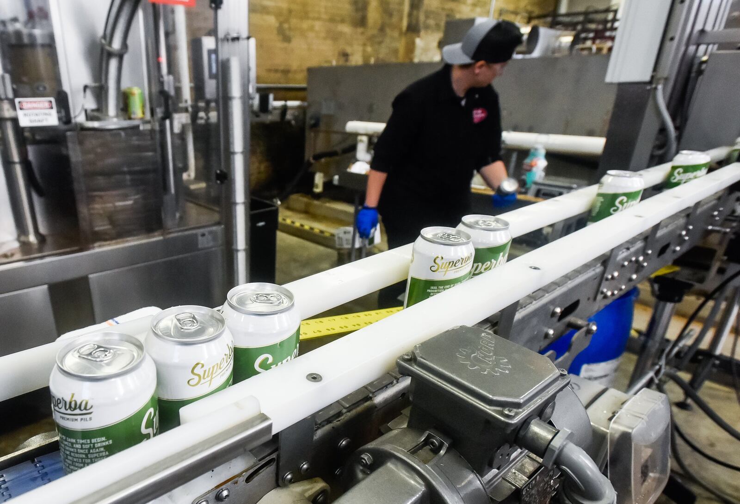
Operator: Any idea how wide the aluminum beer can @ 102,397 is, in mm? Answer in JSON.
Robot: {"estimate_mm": 78}
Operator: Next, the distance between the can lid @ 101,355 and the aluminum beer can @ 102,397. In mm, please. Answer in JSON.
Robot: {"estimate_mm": 32}
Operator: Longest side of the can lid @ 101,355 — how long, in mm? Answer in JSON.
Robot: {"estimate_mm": 63}
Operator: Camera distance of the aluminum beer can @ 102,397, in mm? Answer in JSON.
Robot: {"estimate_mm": 371}
